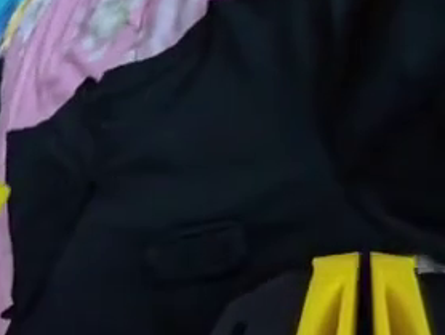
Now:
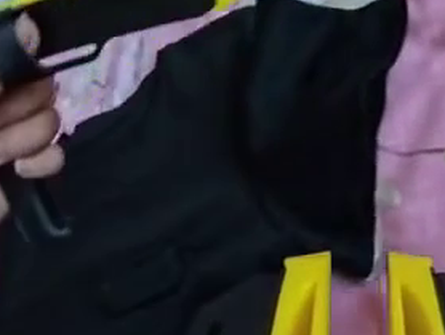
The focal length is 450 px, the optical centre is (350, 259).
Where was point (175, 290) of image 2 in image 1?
[241, 271]
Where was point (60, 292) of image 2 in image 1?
[90, 253]
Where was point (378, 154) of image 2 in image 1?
out of view
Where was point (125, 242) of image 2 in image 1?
[175, 209]
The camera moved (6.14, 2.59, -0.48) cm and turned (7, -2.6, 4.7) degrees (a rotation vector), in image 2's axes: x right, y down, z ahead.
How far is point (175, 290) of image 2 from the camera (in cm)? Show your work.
Same point in image 1: (241, 271)
Lens distortion: too large to triangulate
Estimated depth: about 28.2 cm
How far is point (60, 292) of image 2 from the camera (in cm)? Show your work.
Same point in image 1: (90, 253)
Lens distortion: too large to triangulate
Estimated depth: about 36.7 cm
